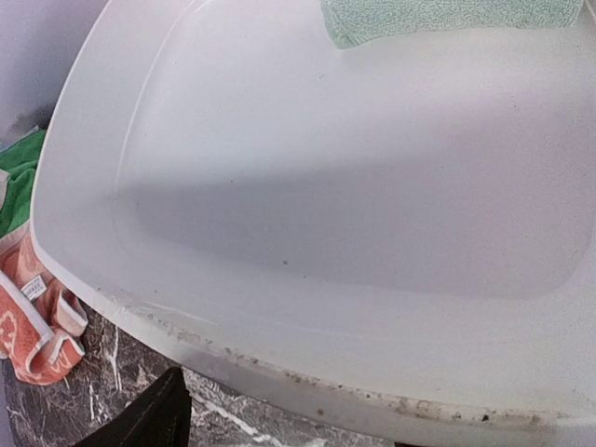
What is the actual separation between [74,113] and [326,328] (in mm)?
229

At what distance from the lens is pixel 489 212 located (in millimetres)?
118

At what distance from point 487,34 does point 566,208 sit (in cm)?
9.9

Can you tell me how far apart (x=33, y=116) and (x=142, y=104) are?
1.347 feet

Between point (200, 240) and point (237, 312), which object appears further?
point (200, 240)

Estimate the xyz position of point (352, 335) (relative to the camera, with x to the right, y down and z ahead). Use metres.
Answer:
(0.028, 0.050, 0.136)

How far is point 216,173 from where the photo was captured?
19.3 centimetres

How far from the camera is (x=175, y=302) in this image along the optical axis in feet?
0.575

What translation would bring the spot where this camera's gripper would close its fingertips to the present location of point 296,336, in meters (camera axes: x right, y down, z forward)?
(0.003, 0.002, 0.052)

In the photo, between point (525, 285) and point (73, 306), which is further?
point (73, 306)

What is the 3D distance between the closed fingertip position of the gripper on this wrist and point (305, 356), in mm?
45

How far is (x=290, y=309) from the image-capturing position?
0.153 m

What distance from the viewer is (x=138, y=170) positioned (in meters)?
0.228

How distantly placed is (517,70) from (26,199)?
0.440m

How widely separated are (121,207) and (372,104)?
189mm

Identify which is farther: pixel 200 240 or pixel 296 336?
pixel 200 240

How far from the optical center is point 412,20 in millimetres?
148

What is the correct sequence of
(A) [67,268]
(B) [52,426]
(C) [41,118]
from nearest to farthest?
(A) [67,268] < (B) [52,426] < (C) [41,118]

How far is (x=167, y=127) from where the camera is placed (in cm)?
22.5

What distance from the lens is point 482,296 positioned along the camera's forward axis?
0.374 ft

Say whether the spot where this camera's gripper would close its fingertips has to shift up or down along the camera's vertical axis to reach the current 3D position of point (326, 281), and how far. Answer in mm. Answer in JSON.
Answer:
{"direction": "up", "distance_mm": 25}

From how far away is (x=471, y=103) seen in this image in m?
0.129

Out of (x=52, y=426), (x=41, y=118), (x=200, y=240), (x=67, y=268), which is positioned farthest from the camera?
(x=41, y=118)

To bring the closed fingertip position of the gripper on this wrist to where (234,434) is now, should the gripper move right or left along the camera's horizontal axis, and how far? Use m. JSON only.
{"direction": "left", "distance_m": 0.033}

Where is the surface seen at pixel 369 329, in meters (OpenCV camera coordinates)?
(0.035, 0.047, 0.134)

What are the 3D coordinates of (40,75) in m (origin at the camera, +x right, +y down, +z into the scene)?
(-0.379, -0.226, 0.347)

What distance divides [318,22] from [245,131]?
8.8cm
